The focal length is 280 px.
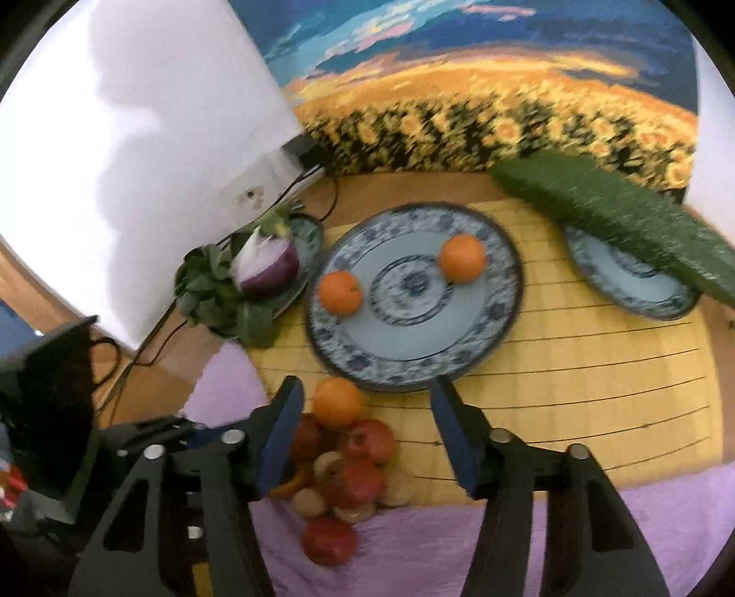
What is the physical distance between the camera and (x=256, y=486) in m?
0.06

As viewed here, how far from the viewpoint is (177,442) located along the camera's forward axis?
13.7 centimetres

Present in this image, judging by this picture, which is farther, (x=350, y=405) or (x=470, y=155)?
(x=470, y=155)

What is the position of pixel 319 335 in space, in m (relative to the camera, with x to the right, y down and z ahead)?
(-0.039, 0.022, 0.219)

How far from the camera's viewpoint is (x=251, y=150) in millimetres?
344

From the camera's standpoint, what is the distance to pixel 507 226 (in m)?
0.23

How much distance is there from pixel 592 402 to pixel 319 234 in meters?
0.29

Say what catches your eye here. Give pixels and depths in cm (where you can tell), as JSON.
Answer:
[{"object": "big plate", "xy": [483, 340], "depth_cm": 16.9}, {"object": "smaller plate", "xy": [643, 294]}]

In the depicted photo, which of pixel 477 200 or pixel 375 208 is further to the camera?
pixel 375 208

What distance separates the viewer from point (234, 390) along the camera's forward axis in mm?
231

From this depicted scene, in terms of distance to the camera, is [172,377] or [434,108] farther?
[172,377]

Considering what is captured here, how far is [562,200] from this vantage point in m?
0.16

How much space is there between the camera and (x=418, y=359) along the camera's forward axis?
7.32 inches

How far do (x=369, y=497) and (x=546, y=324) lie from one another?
0.16 metres

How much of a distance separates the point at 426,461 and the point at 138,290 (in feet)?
1.59

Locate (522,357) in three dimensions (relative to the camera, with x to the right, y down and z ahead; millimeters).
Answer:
(101, 33, 163)

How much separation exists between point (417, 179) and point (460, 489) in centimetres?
32.6

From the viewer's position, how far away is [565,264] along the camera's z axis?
0.18 m
